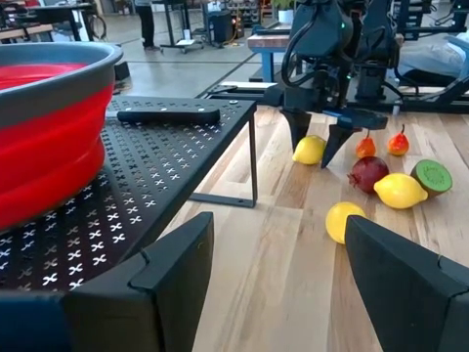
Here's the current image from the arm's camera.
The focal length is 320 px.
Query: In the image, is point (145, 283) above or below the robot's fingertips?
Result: below
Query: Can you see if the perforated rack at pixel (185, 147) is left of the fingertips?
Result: yes
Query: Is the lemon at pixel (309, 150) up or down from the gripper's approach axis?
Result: down
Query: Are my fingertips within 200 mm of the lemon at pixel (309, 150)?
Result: no
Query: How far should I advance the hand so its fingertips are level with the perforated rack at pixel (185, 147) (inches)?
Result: 6 in
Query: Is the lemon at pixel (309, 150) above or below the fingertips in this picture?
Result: above
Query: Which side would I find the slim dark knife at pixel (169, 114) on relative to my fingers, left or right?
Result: left
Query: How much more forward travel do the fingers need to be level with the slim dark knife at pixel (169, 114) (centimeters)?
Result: 21 cm
